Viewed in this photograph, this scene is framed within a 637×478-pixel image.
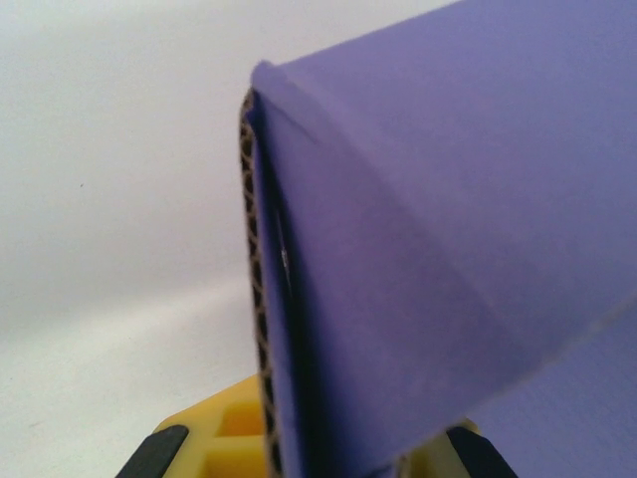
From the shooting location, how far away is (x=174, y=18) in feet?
0.770

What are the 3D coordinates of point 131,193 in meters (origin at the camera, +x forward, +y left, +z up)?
(0.206, 0.097, 0.024)

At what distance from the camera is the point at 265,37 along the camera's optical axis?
245 mm

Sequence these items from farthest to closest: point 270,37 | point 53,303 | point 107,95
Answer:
point 270,37
point 107,95
point 53,303

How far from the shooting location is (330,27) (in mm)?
258

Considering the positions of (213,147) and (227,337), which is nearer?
(227,337)

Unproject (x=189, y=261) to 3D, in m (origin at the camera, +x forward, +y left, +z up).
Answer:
(0.205, 0.066, -0.012)

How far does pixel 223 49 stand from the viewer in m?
0.237

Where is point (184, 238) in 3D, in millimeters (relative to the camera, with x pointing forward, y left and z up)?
(207, 69, 0)

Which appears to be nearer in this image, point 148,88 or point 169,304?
point 169,304

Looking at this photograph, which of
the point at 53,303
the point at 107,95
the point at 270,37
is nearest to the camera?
the point at 53,303

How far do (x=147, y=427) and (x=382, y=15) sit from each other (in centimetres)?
28.8

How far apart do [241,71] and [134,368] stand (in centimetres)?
17.7

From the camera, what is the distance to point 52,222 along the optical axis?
0.195m

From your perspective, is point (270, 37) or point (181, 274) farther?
point (270, 37)

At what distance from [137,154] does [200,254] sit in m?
0.065

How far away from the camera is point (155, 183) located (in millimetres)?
210

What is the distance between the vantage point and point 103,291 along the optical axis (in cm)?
19.3

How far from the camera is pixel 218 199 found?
0.216 m

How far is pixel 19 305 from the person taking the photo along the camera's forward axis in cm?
18.4

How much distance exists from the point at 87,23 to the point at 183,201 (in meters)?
0.120

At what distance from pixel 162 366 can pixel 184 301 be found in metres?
0.033

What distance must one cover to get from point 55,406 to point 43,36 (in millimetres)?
196
